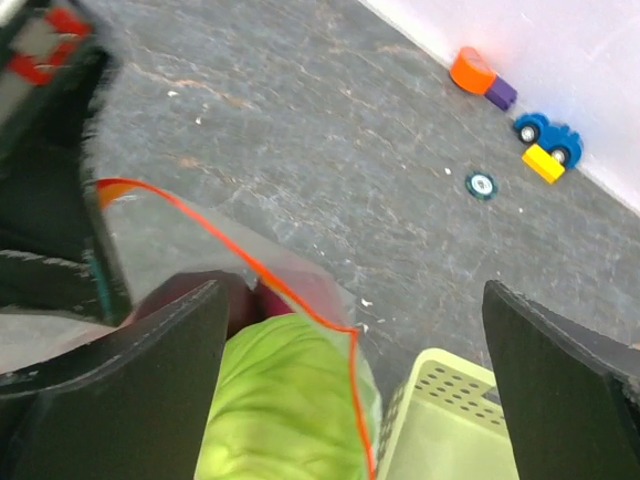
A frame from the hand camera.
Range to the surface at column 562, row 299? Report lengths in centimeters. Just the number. 49.6
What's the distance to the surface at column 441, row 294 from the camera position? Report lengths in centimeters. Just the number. 47.5
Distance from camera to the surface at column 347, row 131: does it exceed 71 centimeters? no
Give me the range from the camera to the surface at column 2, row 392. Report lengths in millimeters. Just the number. 68
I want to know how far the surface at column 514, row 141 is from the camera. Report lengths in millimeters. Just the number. 601
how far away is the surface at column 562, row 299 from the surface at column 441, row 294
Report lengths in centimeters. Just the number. 14.1
